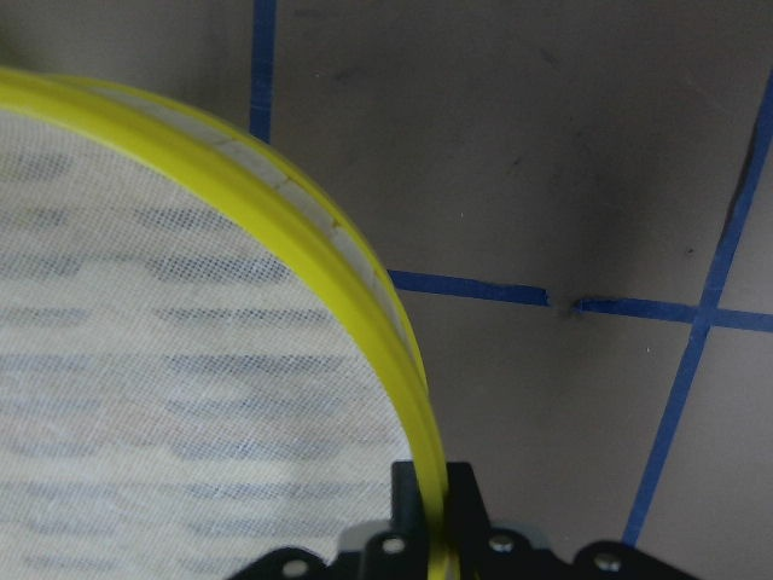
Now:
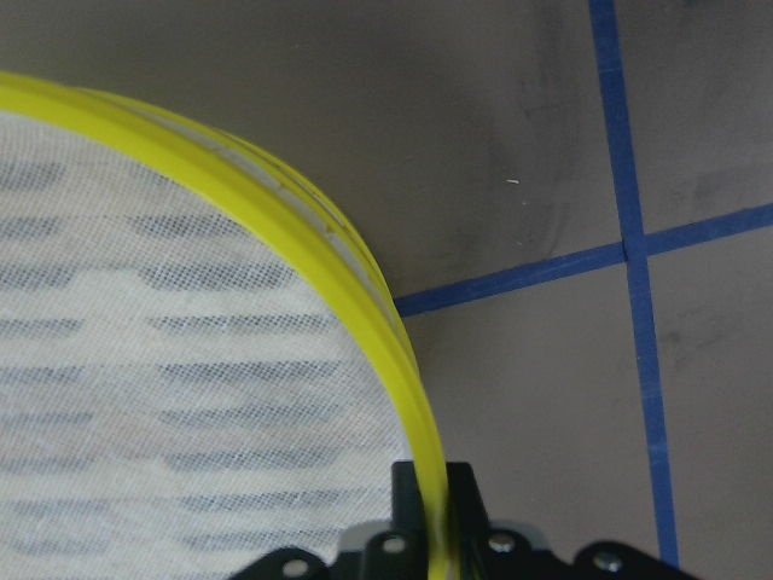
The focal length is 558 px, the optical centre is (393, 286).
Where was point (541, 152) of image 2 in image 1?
hidden
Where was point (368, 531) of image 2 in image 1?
moved
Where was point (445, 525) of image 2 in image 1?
moved
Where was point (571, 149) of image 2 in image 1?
hidden
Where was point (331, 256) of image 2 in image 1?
moved
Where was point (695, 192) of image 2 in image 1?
hidden
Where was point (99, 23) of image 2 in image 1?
out of view
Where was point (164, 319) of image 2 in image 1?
moved
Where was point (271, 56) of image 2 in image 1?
out of view
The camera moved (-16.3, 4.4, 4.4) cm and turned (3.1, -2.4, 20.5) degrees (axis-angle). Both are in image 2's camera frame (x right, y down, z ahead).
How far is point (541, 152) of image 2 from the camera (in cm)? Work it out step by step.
Same point in image 1: hidden, so can't triangulate
Estimated depth ≈ 23.3 cm
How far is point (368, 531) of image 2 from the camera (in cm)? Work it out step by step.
Same point in image 1: it moved, so can't triangulate
Estimated depth ≈ 12.7 cm
